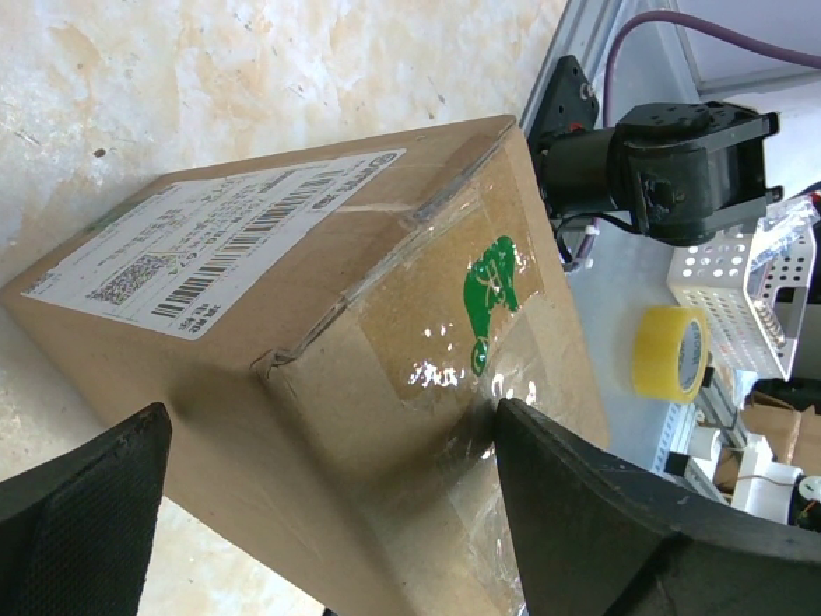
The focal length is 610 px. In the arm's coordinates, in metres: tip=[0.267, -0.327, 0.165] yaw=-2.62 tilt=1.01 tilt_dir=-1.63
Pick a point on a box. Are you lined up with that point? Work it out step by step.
Box: at (318, 294)
Spot straight below the gripper: (334, 414)
Offset right in the image ≈ -0.024 m
Offset up in the image ≈ 0.030 m
Image right, in the arm's axes = (cos(yaw), sin(yaw)) = (cos(-2.62), sin(-2.62)) = (-0.867, -0.498)
Image up, in the arm's axes = (-sin(yaw), cos(yaw)) = (0.498, -0.867)
Move = offset right × image right + offset up × image up = -0.024 × (-0.867, -0.498) + 0.030 × (0.498, -0.867) = (0.036, -0.014) m
Target = tip + move = (0.267, -0.327) + (0.036, -0.014) = (0.303, -0.341) m
Distance to move = √(0.036² + (-0.014)²) = 0.039 m
Lined up (within 0.02 m)? 0.039 ≥ 0.02, so no
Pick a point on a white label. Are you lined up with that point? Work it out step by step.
White label: at (157, 276)
Spot straight below the gripper: (334, 414)
Offset right in the image ≈ -0.025 m
Offset up in the image ≈ 0.034 m
Image right, in the arm's axes = (cos(yaw), sin(yaw)) = (cos(-2.62), sin(-2.62)) = (-0.867, -0.498)
Image up, in the arm's axes = (-sin(yaw), cos(yaw)) = (0.498, -0.867)
Move = offset right × image right + offset up × image up = -0.025 × (-0.867, -0.498) + 0.034 × (0.498, -0.867) = (0.039, -0.017) m
Target = tip + move = (0.267, -0.327) + (0.039, -0.017) = (0.306, -0.344) m
Distance to move = √(0.039² + (-0.017)²) = 0.043 m
Lined up (within 0.02 m)? 0.043 ≥ 0.02, so no
